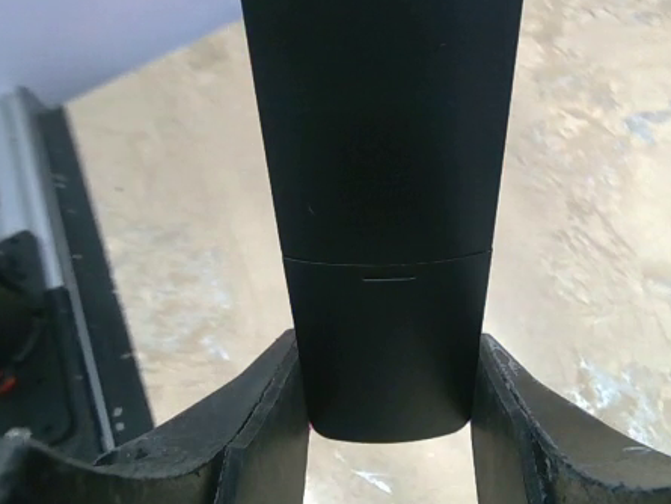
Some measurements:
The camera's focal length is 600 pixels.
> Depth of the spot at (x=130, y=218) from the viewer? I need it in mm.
522 mm
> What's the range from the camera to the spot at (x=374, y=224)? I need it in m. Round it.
0.10 m
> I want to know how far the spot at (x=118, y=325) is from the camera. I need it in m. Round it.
0.47 m
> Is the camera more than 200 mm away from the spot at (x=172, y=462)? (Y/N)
N
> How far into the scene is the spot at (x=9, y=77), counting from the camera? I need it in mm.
630 mm
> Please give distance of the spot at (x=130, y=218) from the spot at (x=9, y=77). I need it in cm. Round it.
24 cm
